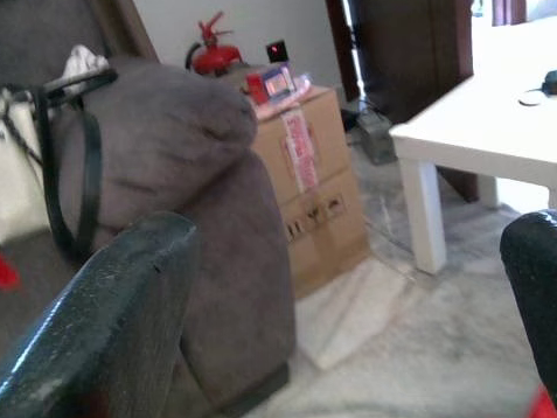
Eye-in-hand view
the cardboard box @ (308,181) behind the white table @ (501,122) (depth) (centimeters) ... 18.2
point (479,188) behind point (443,366) (depth) (centimeters) ... 33.5
point (376,285) behind point (267,360) (depth) (centimeters) ... 23.5
farther from camera (point (304,406) vs point (129,269)) ... point (304,406)
